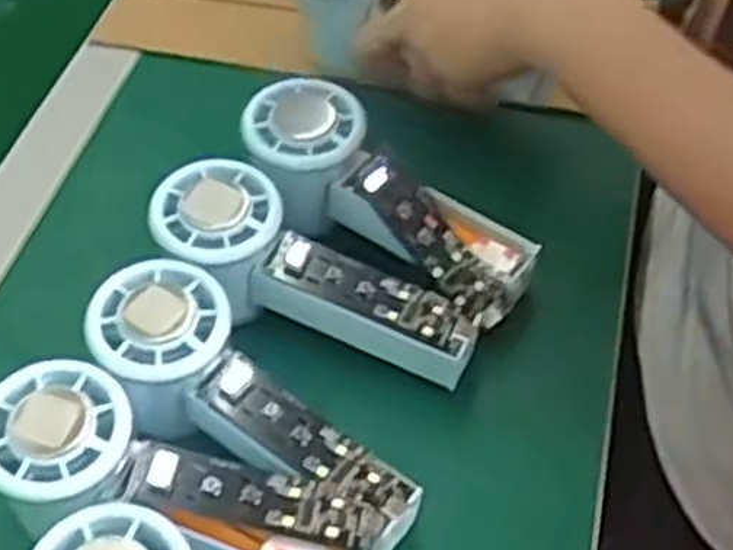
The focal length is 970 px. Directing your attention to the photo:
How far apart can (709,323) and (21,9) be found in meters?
0.523

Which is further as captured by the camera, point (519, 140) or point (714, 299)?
point (714, 299)

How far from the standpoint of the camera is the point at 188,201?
1.376ft

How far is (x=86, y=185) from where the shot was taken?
0.525 m

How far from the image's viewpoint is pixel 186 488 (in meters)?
0.353

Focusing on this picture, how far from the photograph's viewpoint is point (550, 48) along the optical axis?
16.80 inches

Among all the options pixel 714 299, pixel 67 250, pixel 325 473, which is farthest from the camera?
pixel 714 299

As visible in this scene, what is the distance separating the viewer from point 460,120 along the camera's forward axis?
1.730 feet

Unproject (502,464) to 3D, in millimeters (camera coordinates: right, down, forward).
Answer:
(59, 84, 433)

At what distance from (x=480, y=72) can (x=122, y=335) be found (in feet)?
0.690

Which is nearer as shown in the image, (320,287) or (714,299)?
(320,287)

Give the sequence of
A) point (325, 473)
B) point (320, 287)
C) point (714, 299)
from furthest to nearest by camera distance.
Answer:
point (714, 299) → point (320, 287) → point (325, 473)

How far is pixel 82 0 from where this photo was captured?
0.678 m

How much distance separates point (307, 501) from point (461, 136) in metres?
0.240

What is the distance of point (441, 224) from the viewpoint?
434mm

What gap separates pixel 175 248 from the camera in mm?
412

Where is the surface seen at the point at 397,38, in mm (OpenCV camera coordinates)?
(15, -121, 497)

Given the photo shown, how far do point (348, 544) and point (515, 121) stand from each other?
0.876 feet

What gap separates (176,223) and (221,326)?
0.183 feet

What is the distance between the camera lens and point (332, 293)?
1.368 ft

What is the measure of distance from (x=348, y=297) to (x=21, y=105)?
18.02 inches

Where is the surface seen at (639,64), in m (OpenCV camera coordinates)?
(0.111, -0.086, 0.405)

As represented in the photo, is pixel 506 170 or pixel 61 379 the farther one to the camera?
pixel 506 170
